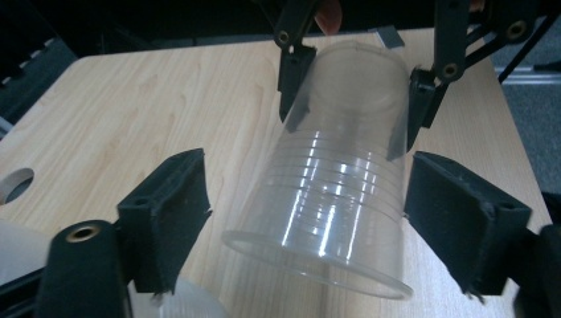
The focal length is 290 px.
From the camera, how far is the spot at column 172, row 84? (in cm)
39 cm.
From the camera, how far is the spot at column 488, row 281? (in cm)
7 cm.
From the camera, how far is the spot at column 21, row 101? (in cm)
166 cm.
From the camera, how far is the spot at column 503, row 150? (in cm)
24 cm.
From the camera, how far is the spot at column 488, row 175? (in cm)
23 cm.
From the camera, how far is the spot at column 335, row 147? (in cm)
10 cm.
